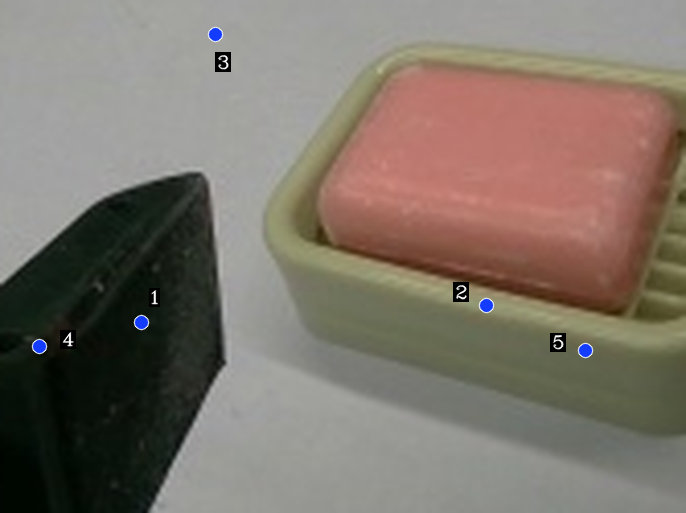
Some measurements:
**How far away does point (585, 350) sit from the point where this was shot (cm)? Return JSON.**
{"estimate_cm": 19}

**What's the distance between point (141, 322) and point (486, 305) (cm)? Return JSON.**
{"estimate_cm": 12}

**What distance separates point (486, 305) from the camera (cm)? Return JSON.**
{"estimate_cm": 19}

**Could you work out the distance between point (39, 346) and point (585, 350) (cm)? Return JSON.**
{"estimate_cm": 14}

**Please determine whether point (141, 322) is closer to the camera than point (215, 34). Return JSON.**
{"estimate": true}

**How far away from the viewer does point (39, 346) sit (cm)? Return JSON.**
{"estimate_cm": 7}

